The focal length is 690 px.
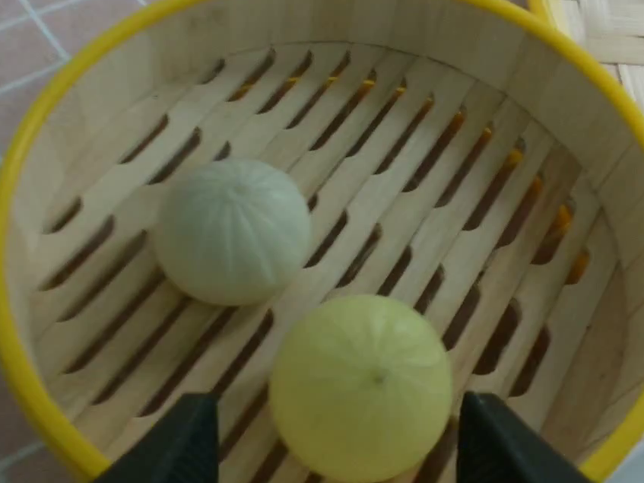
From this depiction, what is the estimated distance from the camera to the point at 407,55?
0.303m

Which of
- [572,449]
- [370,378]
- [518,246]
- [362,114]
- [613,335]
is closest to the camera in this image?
[370,378]

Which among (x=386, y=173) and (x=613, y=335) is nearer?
(x=613, y=335)

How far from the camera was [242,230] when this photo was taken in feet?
0.702

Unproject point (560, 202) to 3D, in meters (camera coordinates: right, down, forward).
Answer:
(0.094, -0.015, 0.273)

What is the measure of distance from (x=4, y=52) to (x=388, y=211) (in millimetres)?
201

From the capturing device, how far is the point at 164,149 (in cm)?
27.1

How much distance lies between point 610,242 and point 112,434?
18.7 centimetres

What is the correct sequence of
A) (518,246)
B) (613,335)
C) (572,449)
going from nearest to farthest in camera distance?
1. (572,449)
2. (613,335)
3. (518,246)

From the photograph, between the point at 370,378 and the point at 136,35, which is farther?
the point at 136,35

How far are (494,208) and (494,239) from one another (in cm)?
1.5

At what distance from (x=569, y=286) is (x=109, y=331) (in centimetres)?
16.5

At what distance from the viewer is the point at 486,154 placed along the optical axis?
0.935 feet

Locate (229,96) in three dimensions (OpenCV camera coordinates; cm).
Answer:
(-3.9, -6.1, 29.1)

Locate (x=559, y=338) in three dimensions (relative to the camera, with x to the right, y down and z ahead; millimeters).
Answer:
(84, 34, 243)

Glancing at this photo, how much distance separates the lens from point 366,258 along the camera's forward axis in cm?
25.5

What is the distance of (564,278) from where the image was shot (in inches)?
10.10

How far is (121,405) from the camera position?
0.700 ft

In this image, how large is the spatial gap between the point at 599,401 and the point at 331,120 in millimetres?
149

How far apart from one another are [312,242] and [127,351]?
0.253 ft

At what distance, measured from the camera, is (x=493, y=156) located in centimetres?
28.5

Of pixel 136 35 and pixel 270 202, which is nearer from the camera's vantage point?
pixel 270 202

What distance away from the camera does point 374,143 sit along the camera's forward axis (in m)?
0.284
